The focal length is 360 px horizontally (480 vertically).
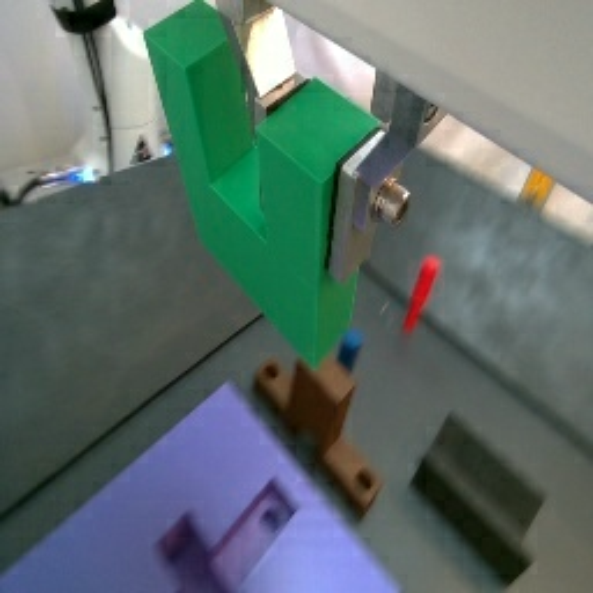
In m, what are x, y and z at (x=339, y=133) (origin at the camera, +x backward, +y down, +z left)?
(-0.118, -0.041, -0.016)

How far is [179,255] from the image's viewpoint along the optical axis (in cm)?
48.1

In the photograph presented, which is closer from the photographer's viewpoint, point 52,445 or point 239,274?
point 239,274

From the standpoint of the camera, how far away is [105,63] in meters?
0.499

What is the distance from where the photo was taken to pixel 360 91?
2.420 ft

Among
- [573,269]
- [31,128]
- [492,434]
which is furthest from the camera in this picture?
[31,128]

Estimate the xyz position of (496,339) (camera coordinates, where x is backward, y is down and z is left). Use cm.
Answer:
(-56.7, 4.7, -32.7)

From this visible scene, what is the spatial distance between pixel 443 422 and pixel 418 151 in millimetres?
388

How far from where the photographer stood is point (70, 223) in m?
0.402

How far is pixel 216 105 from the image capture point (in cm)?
15.6

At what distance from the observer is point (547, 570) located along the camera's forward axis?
15.57 inches

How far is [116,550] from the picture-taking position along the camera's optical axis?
0.983ft

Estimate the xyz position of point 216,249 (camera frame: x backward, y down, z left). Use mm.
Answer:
(-205, -21, 41)

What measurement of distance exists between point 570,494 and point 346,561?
1.104 feet

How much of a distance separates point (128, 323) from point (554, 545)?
534mm

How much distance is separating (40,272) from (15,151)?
1.411 ft

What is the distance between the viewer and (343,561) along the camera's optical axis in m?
0.319

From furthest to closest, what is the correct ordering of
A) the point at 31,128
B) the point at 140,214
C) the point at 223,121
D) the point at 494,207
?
the point at 31,128 > the point at 494,207 > the point at 140,214 > the point at 223,121

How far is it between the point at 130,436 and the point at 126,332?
0.092m

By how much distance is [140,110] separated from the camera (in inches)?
21.07

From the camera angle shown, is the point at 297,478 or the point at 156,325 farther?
the point at 156,325

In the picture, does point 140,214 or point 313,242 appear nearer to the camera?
point 313,242

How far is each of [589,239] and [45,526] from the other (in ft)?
2.482
